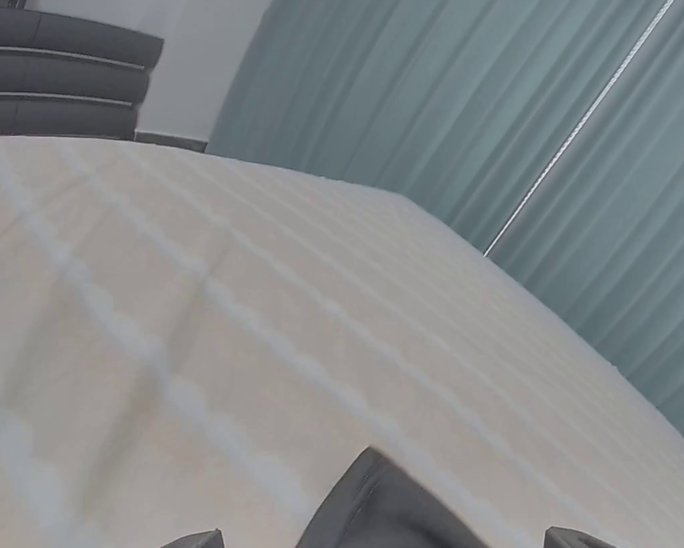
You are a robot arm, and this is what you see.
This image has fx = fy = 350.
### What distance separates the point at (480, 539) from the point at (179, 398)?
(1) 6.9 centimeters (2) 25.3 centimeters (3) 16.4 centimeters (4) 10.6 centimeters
3

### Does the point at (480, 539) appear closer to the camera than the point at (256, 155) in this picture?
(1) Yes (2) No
1

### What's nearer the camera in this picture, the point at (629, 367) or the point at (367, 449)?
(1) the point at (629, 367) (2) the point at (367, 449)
2

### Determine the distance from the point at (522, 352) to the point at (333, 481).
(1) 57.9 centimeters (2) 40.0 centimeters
2

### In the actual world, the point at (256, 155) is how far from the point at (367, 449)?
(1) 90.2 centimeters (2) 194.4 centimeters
2

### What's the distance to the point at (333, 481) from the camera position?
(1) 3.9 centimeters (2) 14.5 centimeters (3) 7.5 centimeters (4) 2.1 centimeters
2

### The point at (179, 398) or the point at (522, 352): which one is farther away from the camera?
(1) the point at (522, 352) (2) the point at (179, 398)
1

